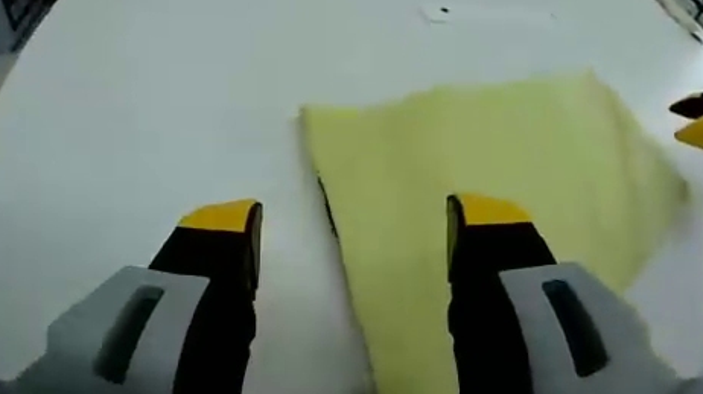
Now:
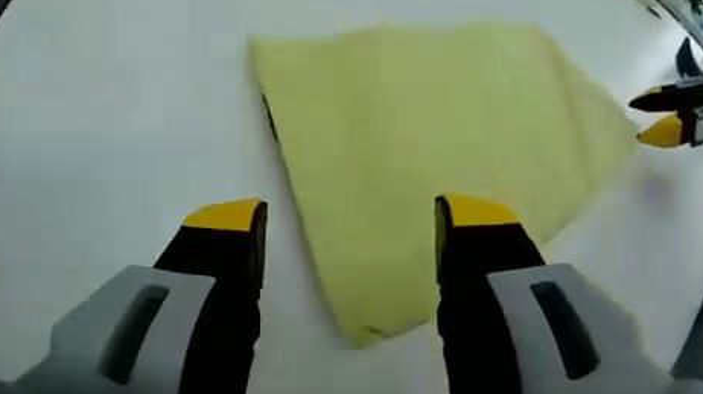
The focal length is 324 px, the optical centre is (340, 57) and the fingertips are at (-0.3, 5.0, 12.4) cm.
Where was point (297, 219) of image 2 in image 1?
[346, 292]
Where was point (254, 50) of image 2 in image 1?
[307, 123]
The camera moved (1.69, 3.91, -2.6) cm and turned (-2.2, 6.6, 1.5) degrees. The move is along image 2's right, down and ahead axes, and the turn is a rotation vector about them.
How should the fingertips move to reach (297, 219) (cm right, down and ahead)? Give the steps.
In image 1: (346, 292)
Lens distortion: too large to triangulate
Estimated depth ≈ 15.8 cm
Right of the camera ≈ -2.3 cm
Down from the camera ≈ 8.7 cm
From the fingertips = (right, down, depth) - fingertips = (-2.3, 8.7, 15.8) - (-0.3, 5.0, 12.4) = (-2.0, 3.7, 3.4) cm
Between the fingers? no
